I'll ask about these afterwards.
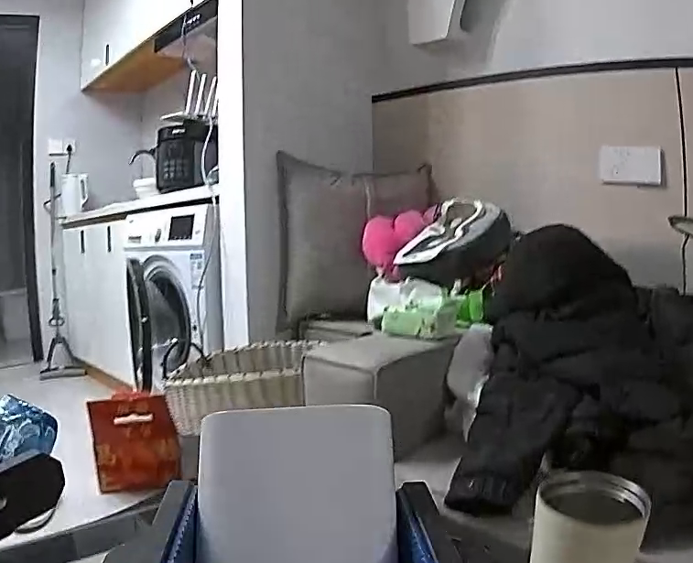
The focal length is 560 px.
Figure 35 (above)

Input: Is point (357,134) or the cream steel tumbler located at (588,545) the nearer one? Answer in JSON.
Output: {"estimate": "cream steel tumbler located at (588,545)"}
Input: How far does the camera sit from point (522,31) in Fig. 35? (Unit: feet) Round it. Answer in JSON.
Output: {"estimate_ft": 5}
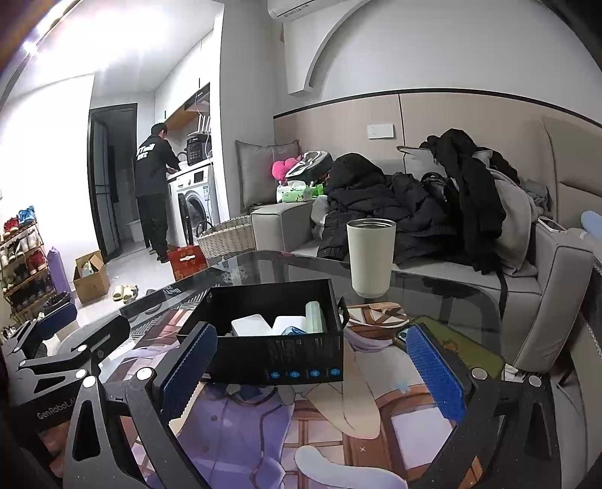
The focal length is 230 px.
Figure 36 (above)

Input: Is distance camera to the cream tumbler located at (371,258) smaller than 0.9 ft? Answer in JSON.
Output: {"estimate": false}
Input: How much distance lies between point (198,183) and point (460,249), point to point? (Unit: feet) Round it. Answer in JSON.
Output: {"estimate_ft": 5}
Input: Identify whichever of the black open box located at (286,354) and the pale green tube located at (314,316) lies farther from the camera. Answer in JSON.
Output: {"estimate": "pale green tube"}
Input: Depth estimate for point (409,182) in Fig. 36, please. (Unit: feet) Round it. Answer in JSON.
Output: {"estimate_ft": 3}
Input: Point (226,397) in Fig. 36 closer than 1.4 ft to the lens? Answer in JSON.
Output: {"estimate": true}
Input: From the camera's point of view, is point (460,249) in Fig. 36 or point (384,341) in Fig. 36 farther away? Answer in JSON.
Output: {"estimate": "point (460,249) in Fig. 36"}
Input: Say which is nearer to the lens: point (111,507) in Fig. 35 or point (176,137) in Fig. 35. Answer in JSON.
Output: {"estimate": "point (111,507) in Fig. 35"}
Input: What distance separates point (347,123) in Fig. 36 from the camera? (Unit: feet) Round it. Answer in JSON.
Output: {"estimate_ft": 4}
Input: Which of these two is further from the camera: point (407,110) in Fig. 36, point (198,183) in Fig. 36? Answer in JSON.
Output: {"estimate": "point (198,183) in Fig. 36"}
